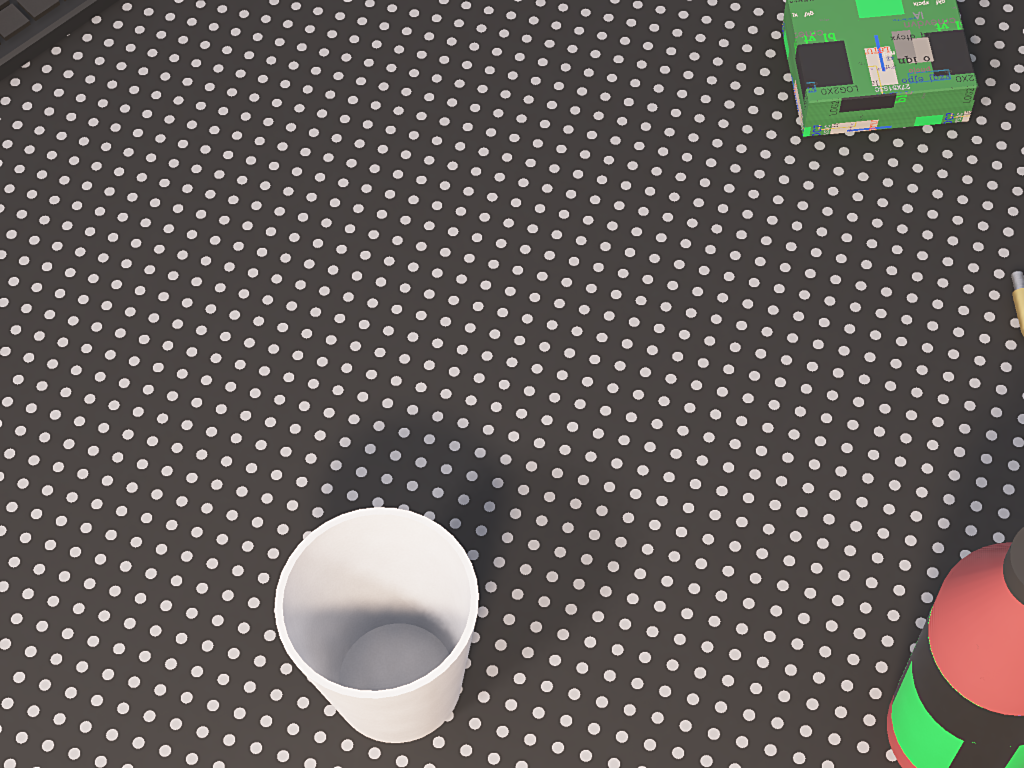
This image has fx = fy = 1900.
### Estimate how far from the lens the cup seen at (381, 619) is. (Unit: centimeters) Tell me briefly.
Close to 83.4 cm.

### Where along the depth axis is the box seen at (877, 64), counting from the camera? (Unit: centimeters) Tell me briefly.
It's about 94.2 cm away.

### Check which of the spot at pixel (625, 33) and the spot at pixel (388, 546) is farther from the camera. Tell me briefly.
That's the spot at pixel (625, 33).

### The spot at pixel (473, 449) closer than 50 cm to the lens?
No

